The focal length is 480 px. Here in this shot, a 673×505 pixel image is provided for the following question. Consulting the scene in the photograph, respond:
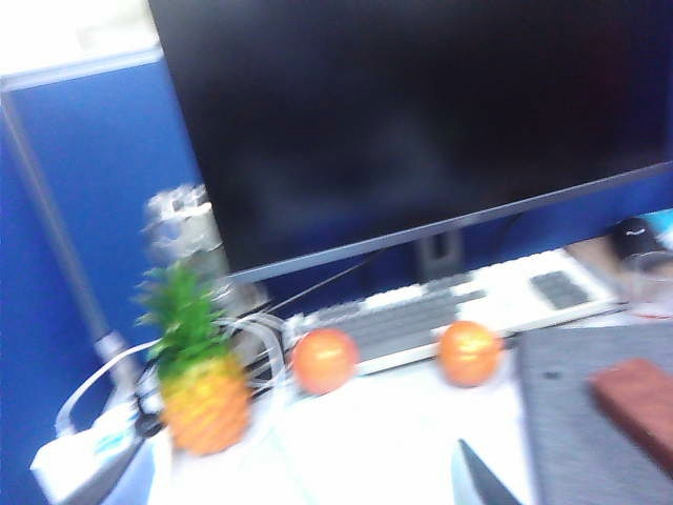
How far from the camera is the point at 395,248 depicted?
2.536 ft

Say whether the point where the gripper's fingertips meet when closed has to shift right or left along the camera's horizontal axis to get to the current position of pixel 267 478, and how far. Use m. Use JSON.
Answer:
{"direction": "left", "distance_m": 0.074}

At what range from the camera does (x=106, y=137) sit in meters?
0.62

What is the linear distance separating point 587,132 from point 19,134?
721 millimetres

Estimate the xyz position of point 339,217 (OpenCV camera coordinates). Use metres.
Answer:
(-0.008, -0.045, 0.591)

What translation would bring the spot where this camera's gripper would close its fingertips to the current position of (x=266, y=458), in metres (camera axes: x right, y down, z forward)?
(-0.080, 0.192, 0.445)

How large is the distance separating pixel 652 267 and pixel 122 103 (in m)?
0.72

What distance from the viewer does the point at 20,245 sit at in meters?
0.58

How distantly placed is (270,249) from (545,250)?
0.49 metres

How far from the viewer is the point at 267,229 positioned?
57.7 cm

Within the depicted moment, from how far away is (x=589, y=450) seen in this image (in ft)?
1.44

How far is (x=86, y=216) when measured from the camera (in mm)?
656

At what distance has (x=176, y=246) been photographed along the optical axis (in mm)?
613

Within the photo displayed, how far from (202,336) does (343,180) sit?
0.798 feet

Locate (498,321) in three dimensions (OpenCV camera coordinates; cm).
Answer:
(20.6, 9.1, 64.0)

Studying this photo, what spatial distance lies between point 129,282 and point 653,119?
760 millimetres

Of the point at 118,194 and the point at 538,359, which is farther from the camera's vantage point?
the point at 118,194

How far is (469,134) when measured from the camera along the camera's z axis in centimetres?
58.8

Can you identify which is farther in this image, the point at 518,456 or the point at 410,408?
the point at 410,408

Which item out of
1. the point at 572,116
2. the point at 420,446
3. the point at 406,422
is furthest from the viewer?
the point at 572,116

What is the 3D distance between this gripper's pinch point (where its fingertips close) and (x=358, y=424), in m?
0.43

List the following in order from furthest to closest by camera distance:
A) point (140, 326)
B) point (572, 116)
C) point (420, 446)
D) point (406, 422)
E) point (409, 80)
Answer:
point (140, 326), point (572, 116), point (409, 80), point (406, 422), point (420, 446)

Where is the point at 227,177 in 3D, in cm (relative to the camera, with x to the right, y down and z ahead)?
(-13.4, -8.7, 54.5)

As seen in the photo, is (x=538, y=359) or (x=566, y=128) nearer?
(x=538, y=359)

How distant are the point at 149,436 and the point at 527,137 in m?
0.58

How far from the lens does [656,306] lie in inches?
23.03

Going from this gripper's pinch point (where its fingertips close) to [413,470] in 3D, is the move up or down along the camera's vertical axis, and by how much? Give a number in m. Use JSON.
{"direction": "down", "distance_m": 0.159}
